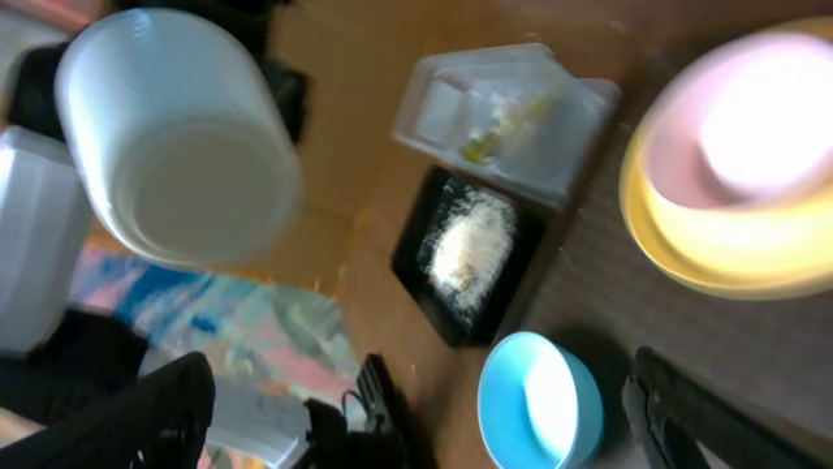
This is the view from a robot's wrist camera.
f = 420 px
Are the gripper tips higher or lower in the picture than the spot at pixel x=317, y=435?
higher
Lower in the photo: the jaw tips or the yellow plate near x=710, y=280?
the jaw tips
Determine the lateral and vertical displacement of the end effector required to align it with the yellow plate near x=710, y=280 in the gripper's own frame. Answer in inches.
right by 8.0 and down by 3.1
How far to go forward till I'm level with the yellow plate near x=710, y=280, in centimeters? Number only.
17.8
